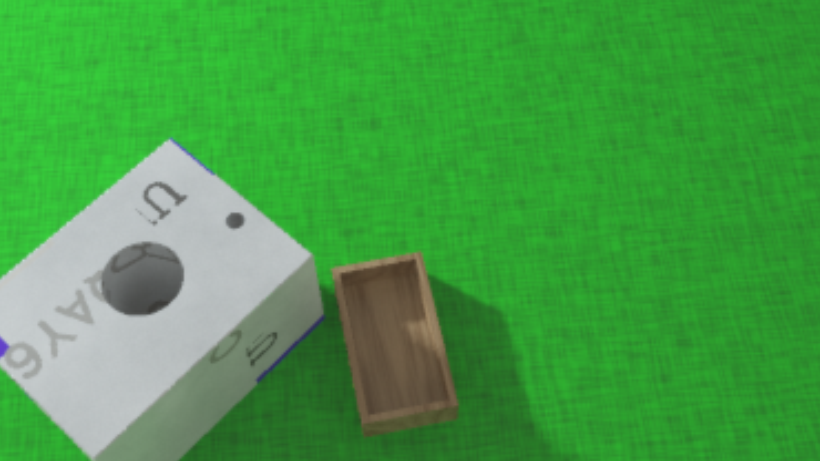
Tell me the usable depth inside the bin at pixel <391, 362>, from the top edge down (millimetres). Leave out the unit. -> 13
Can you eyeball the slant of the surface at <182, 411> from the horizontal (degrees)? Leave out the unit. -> 90
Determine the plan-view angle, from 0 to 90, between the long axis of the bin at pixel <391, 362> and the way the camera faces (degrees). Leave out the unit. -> 11
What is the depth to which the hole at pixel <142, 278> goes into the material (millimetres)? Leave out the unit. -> 48
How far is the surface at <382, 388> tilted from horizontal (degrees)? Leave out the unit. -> 0
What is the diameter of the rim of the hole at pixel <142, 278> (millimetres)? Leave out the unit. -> 31
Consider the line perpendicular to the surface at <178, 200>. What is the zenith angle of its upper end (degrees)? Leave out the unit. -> 0
